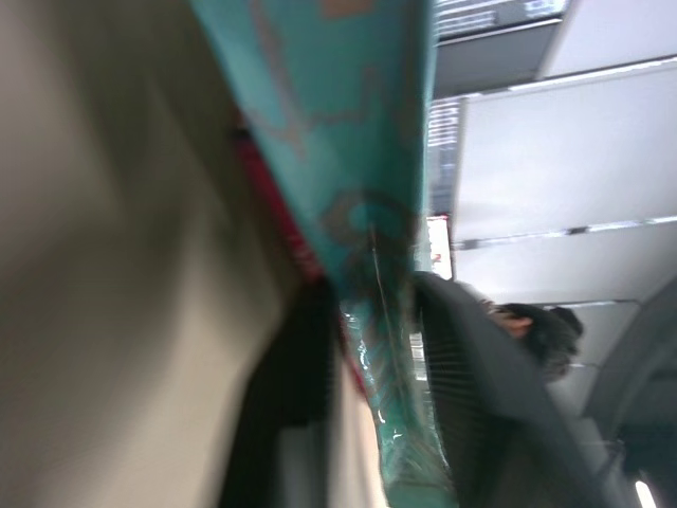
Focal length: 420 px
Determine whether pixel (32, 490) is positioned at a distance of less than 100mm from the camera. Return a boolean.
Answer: true
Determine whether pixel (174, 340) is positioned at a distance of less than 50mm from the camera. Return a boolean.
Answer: false
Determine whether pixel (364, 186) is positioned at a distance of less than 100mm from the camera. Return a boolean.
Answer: true
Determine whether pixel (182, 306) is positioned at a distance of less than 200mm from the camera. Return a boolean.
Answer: true
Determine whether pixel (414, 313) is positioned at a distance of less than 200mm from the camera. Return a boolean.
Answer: true
